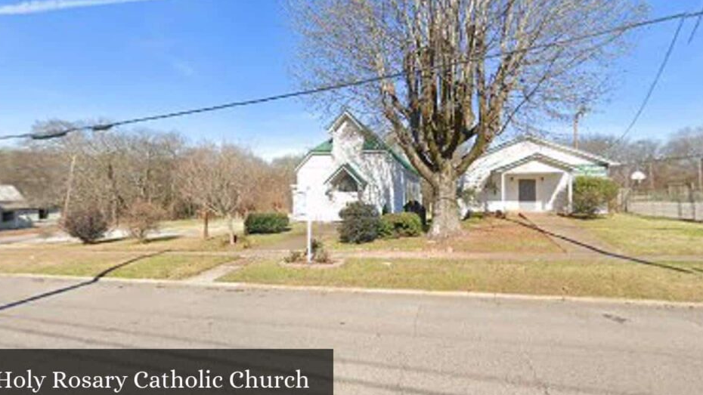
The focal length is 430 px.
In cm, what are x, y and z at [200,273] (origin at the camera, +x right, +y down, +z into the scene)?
(-369, 187, 1052)

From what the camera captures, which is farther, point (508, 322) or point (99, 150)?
point (99, 150)

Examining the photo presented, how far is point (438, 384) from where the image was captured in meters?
4.09

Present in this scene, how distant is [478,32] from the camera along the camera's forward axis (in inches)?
512

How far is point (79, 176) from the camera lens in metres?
41.5

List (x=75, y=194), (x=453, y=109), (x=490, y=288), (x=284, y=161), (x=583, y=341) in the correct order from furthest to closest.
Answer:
1. (x=284, y=161)
2. (x=75, y=194)
3. (x=453, y=109)
4. (x=490, y=288)
5. (x=583, y=341)

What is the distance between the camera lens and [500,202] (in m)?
27.6

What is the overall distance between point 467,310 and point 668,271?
5.34m

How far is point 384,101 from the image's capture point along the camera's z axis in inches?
580

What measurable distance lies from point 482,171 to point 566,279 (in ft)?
67.5

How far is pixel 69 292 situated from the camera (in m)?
9.01

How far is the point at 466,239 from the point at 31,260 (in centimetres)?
1446

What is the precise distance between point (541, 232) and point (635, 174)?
26373 mm

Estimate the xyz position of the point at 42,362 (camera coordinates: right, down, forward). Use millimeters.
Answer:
(-3521, 1888, 4942)

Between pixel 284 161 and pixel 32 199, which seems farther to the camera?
pixel 284 161

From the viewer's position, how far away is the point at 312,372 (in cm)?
446

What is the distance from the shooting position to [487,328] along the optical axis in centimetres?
579

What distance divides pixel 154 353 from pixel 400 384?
3.01 meters

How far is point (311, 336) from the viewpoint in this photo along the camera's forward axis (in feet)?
18.5

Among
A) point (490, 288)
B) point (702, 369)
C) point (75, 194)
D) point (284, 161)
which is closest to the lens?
point (702, 369)

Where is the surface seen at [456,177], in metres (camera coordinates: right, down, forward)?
(3.74, -0.70, 15.12)

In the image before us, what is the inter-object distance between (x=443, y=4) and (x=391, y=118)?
155 inches
